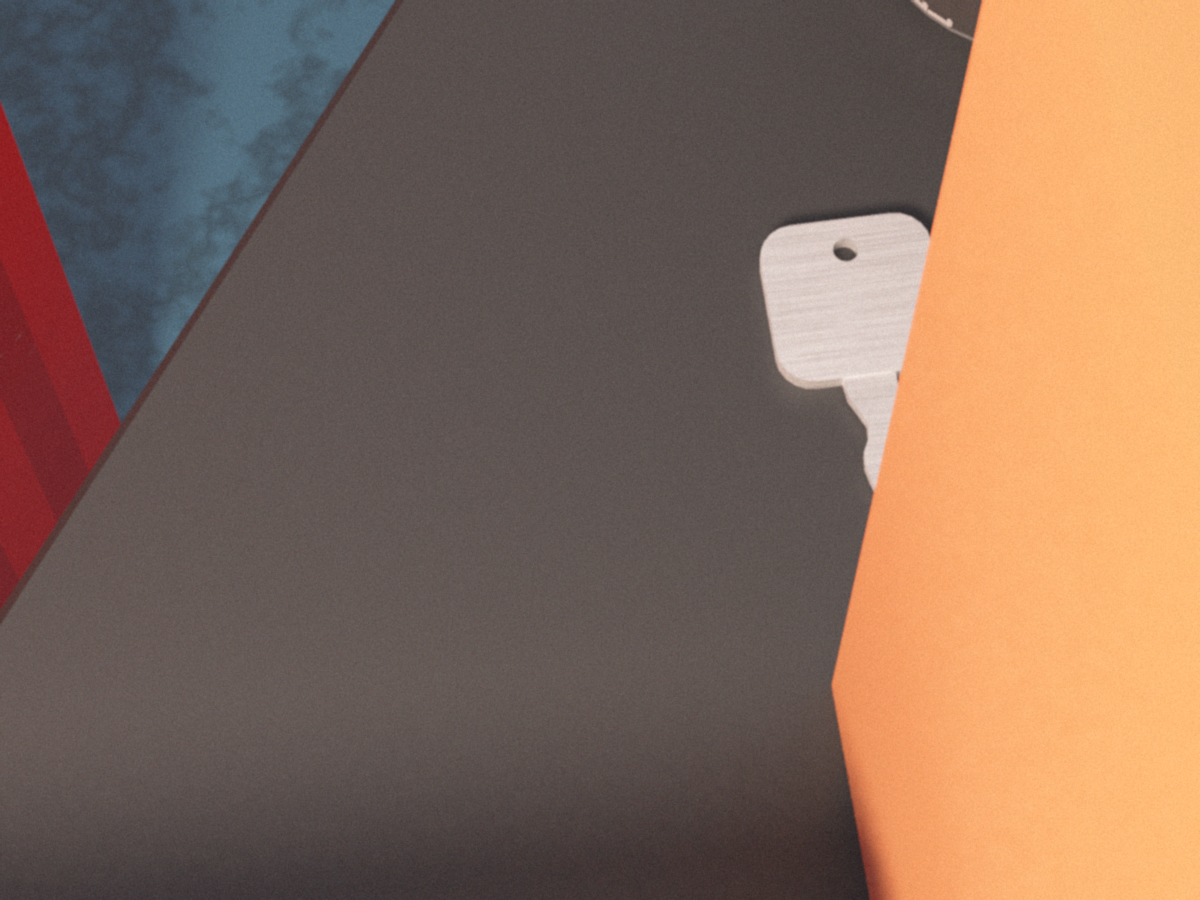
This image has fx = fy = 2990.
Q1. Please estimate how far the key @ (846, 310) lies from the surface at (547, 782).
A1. 86 millimetres

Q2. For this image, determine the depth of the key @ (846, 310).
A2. 453 millimetres

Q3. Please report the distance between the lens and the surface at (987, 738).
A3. 306 millimetres

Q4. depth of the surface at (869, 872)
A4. 417 millimetres

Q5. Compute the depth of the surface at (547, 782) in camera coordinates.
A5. 427 millimetres

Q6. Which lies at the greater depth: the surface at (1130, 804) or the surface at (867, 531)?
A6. The surface at (867, 531)

